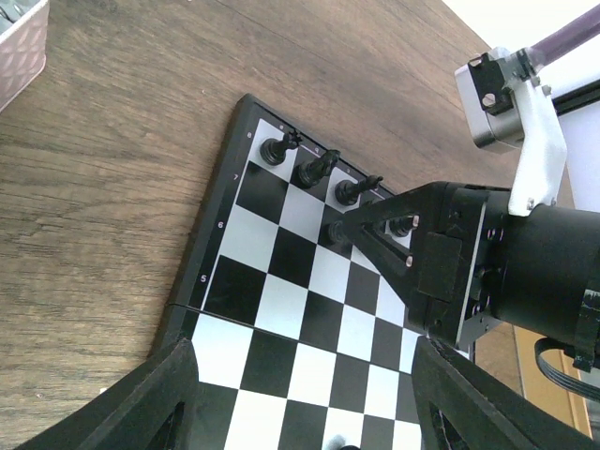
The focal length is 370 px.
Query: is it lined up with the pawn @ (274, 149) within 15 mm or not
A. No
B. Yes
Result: A.
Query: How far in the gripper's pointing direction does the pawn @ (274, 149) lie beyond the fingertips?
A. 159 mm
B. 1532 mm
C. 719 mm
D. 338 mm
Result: A.
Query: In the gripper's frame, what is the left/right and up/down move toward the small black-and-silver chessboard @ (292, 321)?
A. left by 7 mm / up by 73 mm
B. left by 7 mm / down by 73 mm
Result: B.
